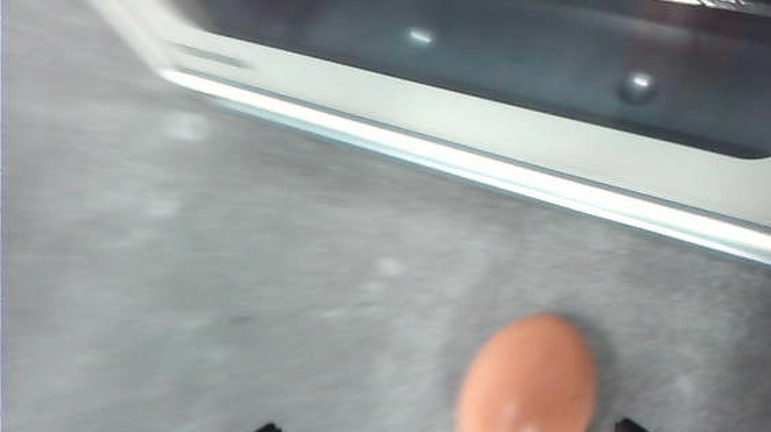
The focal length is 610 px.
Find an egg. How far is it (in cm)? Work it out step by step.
Pixel: (528, 399)
Opposite edges: (466, 372), (586, 431)
Apparent size = √((586 − 466)² + (431 − 372)²) = 134 px
True size ≈ 4.3 cm
Depth = focal length × true size ÷ apparent size = 610 × 4.3 ÷ 134 = 19.6 cm
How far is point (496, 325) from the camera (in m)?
0.24
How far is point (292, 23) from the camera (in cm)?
30.3
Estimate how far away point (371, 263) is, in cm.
26.1
